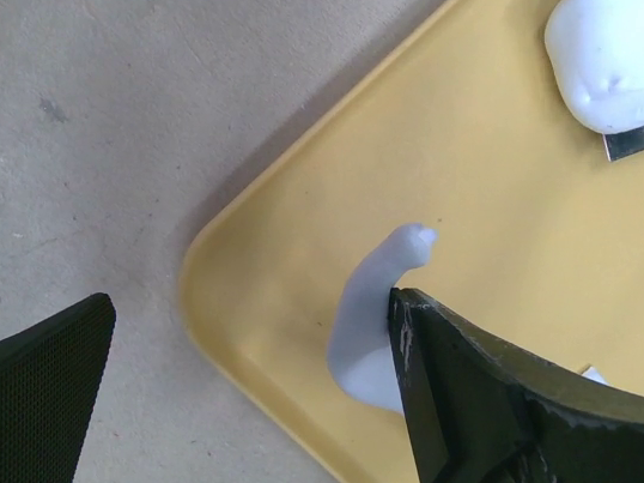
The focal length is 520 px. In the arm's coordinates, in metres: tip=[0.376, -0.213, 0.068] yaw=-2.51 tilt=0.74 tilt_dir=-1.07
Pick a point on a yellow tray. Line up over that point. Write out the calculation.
Yellow tray: pixel (606, 260)
Spot straight below the gripper: (245, 261)
Offset right in the picture ≈ 0.160 m
Offset up in the picture ≈ -0.003 m
Picture right, in the arm's axes = (cos(yaw), sin(yaw)) = (cos(-2.51), sin(-2.51)) = (-0.807, -0.590)
Picture up, in the arm's axes = (-sin(yaw), cos(yaw)) = (0.590, -0.807)
Move = offset right × picture right + offset up × picture up = 0.160 × (-0.807, -0.590) + (-0.003) × (0.590, -0.807) = (-0.131, -0.092) m
New position = tip + move = (0.376, -0.213) + (-0.131, -0.092) = (0.245, -0.305) m
Distance to move = √((-0.131)² + (-0.092)²) = 0.160 m
Lined up already (within 0.02 m)? 0.160 ≥ 0.02, so no
